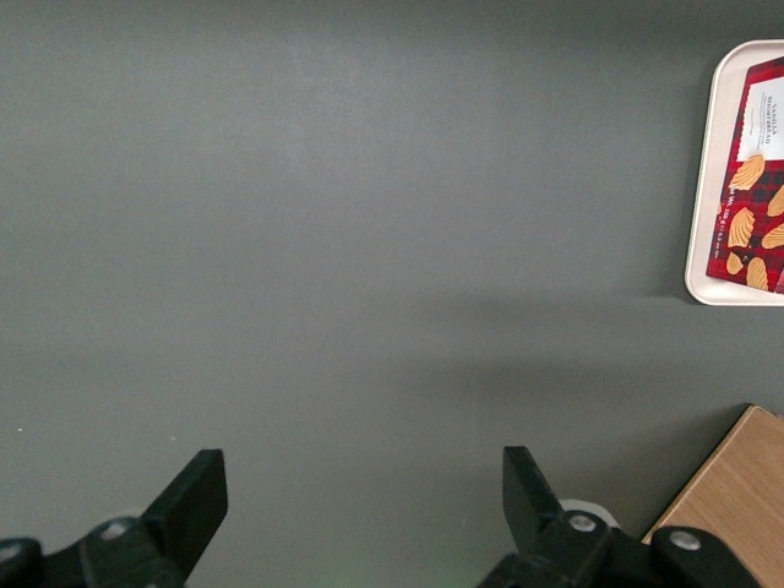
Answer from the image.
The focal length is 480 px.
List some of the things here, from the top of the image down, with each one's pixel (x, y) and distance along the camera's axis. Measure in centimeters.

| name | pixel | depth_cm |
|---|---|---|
| white tray | [729, 77] | 47.7 |
| red cookie box | [747, 246] | 46.5 |
| brown wooden box | [736, 495] | 51.4 |

